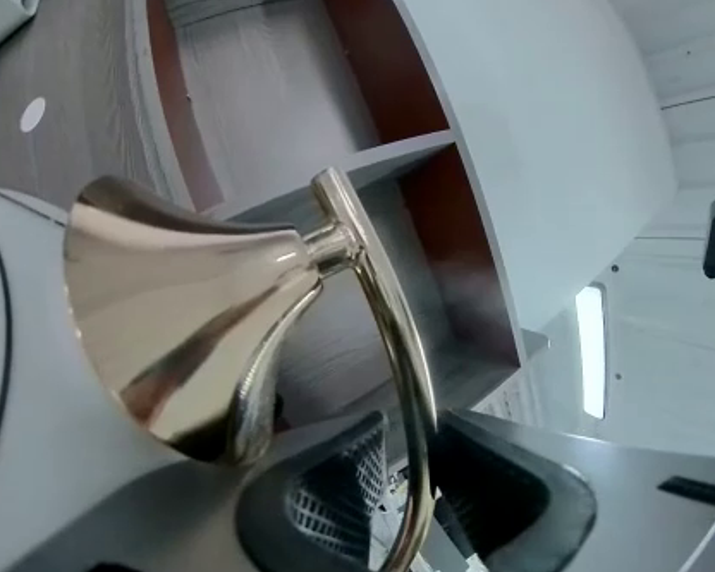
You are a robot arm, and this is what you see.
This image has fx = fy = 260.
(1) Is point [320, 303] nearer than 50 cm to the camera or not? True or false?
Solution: true
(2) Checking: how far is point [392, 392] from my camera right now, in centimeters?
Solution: 33.7 cm
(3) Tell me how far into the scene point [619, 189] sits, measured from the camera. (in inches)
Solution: 19.2 in
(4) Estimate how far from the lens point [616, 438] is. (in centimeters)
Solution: 161.9 cm
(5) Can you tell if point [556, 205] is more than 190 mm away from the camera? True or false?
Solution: true
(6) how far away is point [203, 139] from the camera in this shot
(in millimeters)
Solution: 279 mm
